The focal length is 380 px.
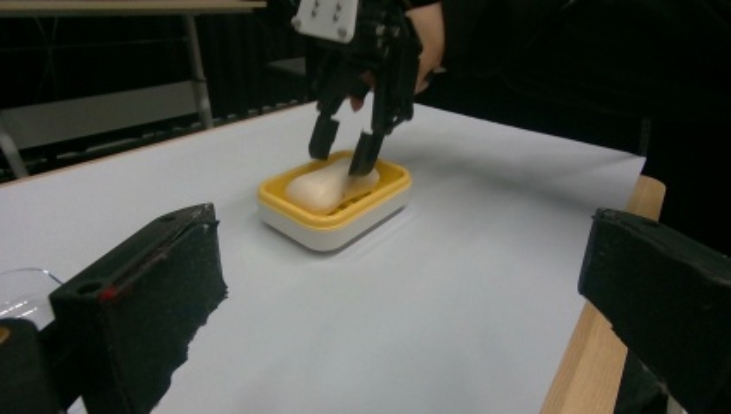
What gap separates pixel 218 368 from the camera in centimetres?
21.3

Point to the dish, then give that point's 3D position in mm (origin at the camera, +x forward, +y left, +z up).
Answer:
[333,228], at (289, 25, -16)

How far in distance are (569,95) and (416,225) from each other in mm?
193

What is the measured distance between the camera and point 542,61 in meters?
0.343

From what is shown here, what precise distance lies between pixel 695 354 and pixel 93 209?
1.399ft

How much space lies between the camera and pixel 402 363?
0.221 m

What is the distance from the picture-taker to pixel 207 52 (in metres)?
2.089

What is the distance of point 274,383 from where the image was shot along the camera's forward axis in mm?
206

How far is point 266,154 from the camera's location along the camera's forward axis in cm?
47.8

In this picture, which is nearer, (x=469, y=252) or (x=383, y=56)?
(x=383, y=56)

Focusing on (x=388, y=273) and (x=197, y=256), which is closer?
(x=197, y=256)

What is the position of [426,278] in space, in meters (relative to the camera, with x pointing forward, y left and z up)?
(0.286, -0.046, -0.054)

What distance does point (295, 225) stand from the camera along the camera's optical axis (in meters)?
0.297

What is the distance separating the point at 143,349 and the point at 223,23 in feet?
7.870

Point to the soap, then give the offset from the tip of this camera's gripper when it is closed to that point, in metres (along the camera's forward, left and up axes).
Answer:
(323, 185), offset (0.207, 0.046, 0.026)

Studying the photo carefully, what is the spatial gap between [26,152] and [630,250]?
2.348 metres

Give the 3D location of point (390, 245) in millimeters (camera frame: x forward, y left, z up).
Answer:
(320, -21, -33)

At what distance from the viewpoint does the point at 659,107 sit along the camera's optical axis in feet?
1.062

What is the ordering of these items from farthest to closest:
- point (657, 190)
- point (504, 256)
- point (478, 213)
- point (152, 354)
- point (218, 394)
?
1. point (657, 190)
2. point (478, 213)
3. point (504, 256)
4. point (218, 394)
5. point (152, 354)
